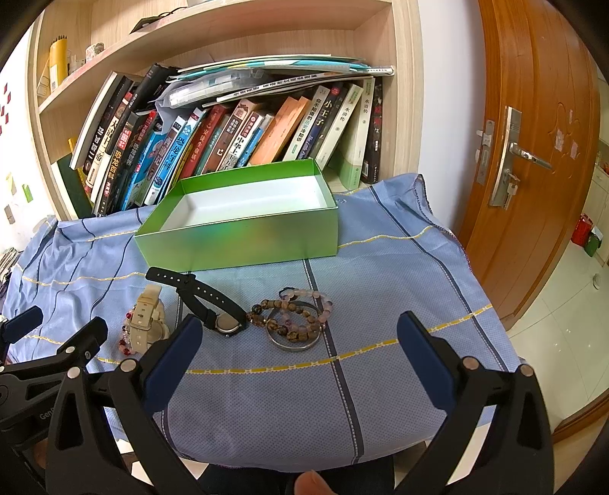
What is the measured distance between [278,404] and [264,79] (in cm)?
42.8

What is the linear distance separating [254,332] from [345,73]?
389mm

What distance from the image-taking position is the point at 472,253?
0.41m

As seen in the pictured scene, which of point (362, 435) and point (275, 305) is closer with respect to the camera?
point (362, 435)

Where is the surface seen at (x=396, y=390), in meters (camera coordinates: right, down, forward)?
(0.082, 0.122, 0.163)

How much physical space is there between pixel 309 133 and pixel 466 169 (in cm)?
38.3

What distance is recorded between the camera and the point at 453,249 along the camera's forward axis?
285 mm

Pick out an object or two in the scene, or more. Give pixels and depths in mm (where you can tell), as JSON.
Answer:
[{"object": "black watch", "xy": [208, 299], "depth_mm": 207}, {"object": "blue striped cloth", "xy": [381, 297], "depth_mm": 248}, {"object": "metal bangle", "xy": [293, 345]}, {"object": "wooden door", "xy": [533, 152]}]

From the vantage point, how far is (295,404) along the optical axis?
166 mm

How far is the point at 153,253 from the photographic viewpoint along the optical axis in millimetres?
278

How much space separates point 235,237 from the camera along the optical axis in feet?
0.91

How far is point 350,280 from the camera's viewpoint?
0.903 feet

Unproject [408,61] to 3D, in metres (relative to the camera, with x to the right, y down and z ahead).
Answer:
(0.170, -0.293, 0.250)

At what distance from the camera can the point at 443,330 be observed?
0.20 m

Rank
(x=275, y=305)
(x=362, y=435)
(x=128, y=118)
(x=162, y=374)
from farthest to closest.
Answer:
(x=128, y=118)
(x=275, y=305)
(x=362, y=435)
(x=162, y=374)

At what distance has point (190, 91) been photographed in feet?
0.97

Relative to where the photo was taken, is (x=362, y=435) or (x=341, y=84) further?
(x=341, y=84)

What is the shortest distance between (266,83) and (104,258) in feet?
1.47
